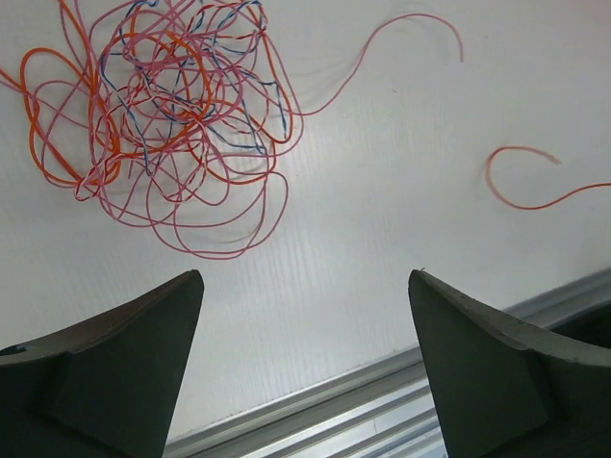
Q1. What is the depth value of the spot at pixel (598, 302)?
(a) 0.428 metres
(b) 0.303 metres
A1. a

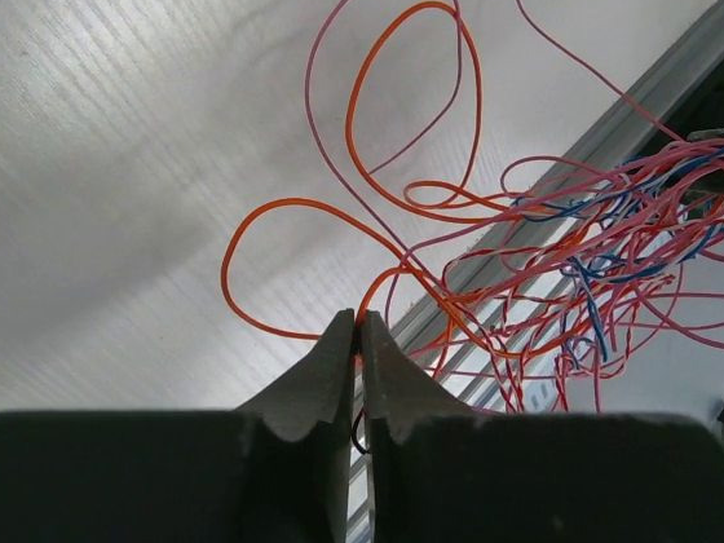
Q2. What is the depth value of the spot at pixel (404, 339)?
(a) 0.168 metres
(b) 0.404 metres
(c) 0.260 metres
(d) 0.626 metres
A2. c

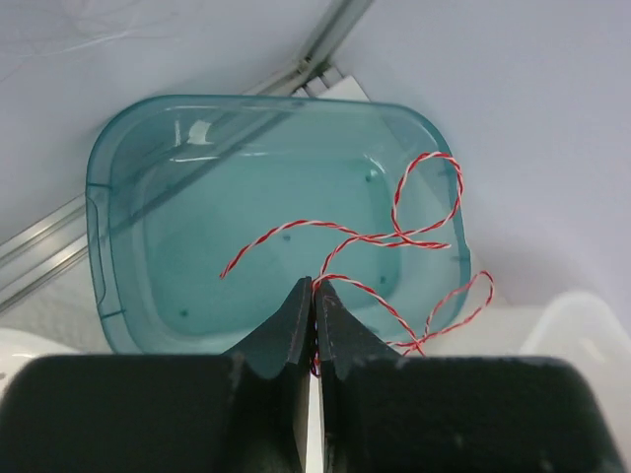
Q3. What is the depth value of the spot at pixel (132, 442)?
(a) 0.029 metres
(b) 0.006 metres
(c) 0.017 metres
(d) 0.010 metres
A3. a

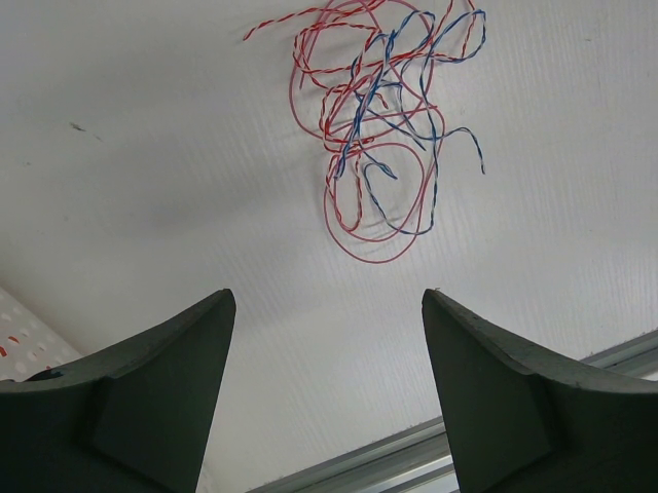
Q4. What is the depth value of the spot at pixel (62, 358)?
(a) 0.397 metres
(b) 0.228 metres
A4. b

